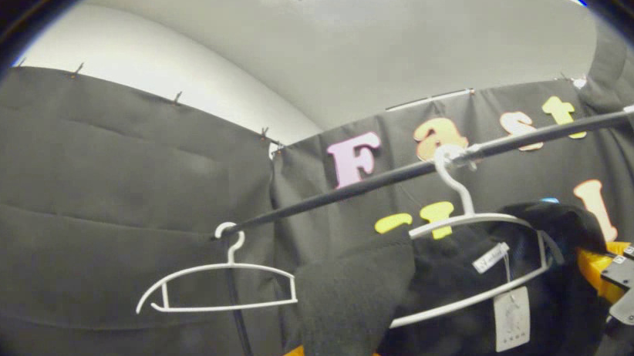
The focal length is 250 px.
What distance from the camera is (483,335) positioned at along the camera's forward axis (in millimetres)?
177

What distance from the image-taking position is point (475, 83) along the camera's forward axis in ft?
7.251

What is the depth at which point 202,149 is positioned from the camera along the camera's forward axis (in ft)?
3.734

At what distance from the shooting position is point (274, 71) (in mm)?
2463

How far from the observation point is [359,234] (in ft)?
3.346

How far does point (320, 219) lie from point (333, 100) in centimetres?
221.1

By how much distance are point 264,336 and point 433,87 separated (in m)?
3.052

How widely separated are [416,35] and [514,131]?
1.742 metres

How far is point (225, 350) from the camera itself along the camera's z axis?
657 mm

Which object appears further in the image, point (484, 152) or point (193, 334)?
point (193, 334)

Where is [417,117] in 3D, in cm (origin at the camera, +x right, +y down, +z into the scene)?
(50.8, -37.1, 116.7)

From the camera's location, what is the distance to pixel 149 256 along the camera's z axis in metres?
0.661

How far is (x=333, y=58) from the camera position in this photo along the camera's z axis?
2305mm

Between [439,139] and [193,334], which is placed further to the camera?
[439,139]

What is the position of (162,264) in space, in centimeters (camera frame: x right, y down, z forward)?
(-54.6, 31.6, 68.4)

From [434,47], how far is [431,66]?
300 mm

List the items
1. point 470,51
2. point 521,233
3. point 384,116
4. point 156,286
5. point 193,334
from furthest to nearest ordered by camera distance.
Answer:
point 470,51 > point 384,116 > point 193,334 > point 156,286 > point 521,233

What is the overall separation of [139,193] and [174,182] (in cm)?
18.4

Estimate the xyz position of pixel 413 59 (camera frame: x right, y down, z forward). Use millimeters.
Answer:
(975, -1472, 2198)

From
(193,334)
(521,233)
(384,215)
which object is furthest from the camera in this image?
(384,215)

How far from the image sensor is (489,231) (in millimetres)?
246

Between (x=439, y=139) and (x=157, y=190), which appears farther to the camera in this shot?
(x=439, y=139)

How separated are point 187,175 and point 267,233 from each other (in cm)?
51.3
